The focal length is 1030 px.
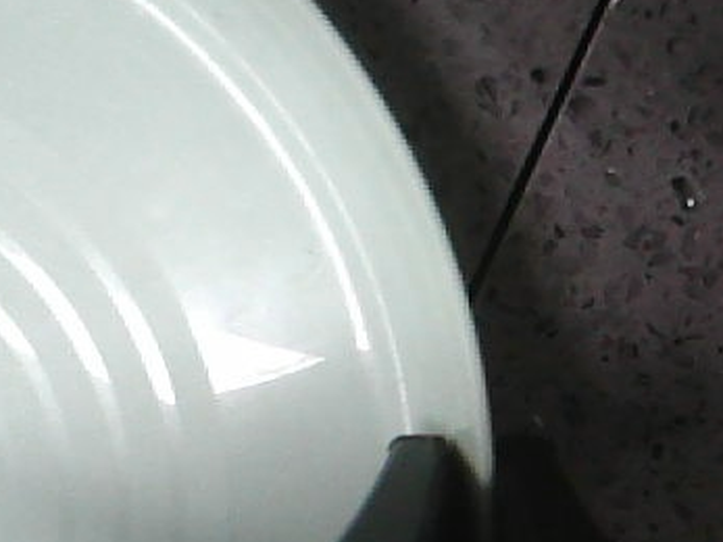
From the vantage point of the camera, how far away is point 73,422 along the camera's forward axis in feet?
0.456

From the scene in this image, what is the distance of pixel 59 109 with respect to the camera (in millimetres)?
136

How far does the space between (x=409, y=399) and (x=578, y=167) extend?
3.7 centimetres

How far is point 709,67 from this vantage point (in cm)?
12.9

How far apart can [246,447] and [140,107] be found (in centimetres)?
4.6

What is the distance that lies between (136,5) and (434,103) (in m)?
0.039

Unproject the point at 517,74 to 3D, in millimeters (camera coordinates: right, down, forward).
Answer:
(20, -26, 132)

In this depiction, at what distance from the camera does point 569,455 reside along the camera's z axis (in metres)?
0.136

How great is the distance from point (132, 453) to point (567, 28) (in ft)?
0.259

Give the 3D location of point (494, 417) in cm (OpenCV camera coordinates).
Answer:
(1.8, 2.0, 13.6)

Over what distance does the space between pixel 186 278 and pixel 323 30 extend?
0.037 meters

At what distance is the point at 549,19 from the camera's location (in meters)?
0.131

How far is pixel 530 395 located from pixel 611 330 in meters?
0.014

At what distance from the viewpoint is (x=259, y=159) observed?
13.3cm

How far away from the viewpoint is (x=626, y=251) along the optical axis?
13.3 centimetres

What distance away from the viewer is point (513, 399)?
136 millimetres

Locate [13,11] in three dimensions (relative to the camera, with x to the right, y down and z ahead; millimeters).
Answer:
(-43, -32, 134)

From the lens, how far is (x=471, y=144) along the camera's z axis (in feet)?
0.439
